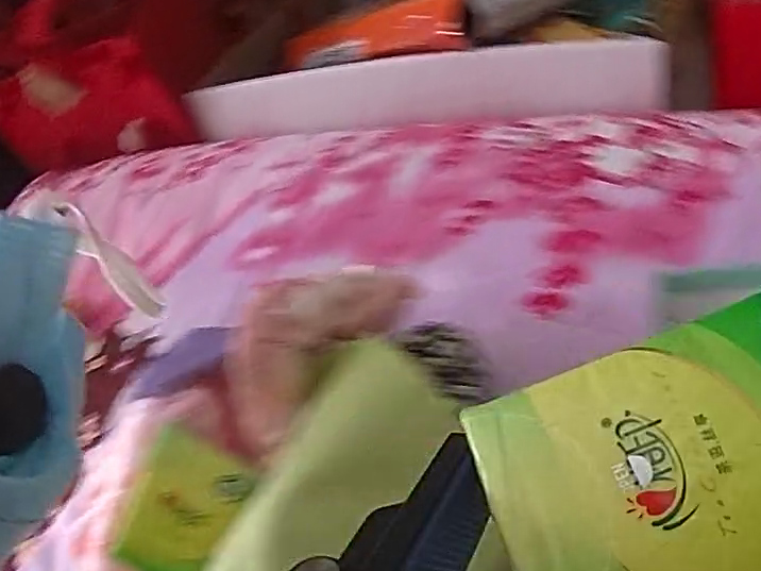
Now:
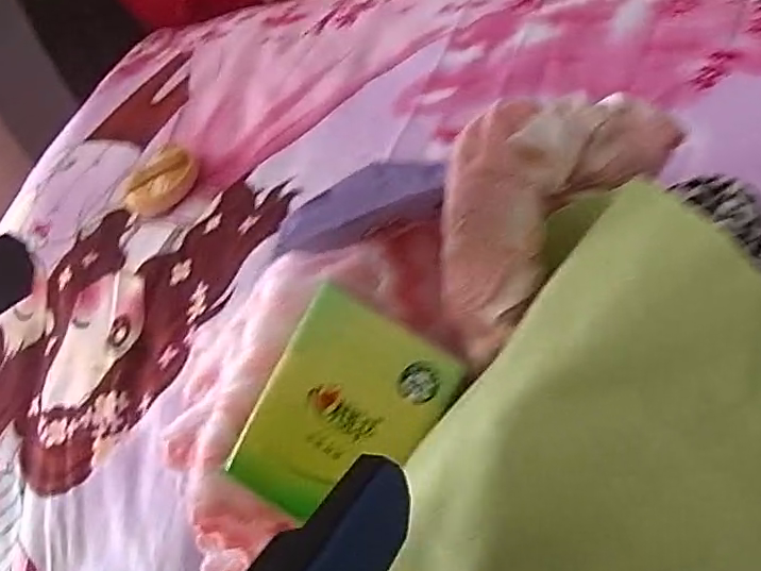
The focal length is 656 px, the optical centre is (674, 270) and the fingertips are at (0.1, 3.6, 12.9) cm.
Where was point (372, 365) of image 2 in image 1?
[197, 478]
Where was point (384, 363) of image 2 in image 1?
[205, 477]
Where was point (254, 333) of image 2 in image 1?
[127, 456]
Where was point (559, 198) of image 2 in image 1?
[319, 349]
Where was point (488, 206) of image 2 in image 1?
[263, 364]
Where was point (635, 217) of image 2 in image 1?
[357, 369]
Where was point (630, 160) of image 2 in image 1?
[369, 318]
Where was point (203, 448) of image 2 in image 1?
[97, 540]
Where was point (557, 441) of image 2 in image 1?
[308, 530]
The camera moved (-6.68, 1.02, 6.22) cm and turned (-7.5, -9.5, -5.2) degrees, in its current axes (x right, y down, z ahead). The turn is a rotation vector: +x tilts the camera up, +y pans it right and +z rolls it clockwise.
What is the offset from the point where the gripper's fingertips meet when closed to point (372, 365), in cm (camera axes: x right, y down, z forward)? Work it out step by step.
In image 1: (197, 478)
Lens distortion: too large to triangulate
Depth ≈ 15.7 cm
Right of the camera ≈ -7.9 cm
Down from the camera ≈ 2.5 cm
Offset = (right, down, depth) − fingertips = (-7.9, 2.5, 15.7) − (0.1, 3.6, 12.9) = (-8.0, -1.1, 2.8) cm
Would closing now pinch that exact spot? no
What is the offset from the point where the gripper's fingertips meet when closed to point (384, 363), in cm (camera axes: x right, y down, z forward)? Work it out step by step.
In image 1: (205, 477)
Lens distortion: too large to triangulate
Depth ≈ 15.8 cm
Right of the camera ≈ -7.6 cm
Down from the camera ≈ 2.4 cm
Offset = (right, down, depth) − fingertips = (-7.6, 2.4, 15.8) − (0.1, 3.6, 12.9) = (-7.7, -1.2, 2.9) cm
Would closing now pinch that exact spot? no
